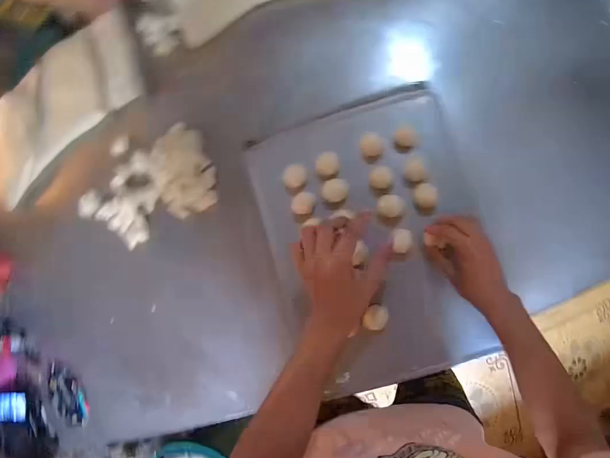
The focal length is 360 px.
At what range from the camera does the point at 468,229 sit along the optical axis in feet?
1.576

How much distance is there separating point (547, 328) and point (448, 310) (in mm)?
1159

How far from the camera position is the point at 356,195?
1.787 feet

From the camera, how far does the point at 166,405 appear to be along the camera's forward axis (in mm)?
674

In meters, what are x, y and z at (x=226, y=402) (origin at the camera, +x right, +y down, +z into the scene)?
(-0.165, 0.339, 0.636)

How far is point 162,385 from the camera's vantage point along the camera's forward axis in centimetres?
66.9

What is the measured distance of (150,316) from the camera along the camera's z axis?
674mm

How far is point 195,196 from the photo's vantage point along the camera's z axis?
0.641 m

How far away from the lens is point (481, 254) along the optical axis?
1.481ft

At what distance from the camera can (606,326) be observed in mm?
1225

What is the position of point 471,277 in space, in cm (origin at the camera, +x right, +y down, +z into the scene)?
(22.9, 6.2, 44.6)

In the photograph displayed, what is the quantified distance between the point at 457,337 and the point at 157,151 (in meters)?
0.672

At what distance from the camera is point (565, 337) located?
1.277 m

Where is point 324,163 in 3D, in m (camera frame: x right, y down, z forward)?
(0.030, -0.105, 0.557)

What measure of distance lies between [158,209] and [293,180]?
11.49 inches
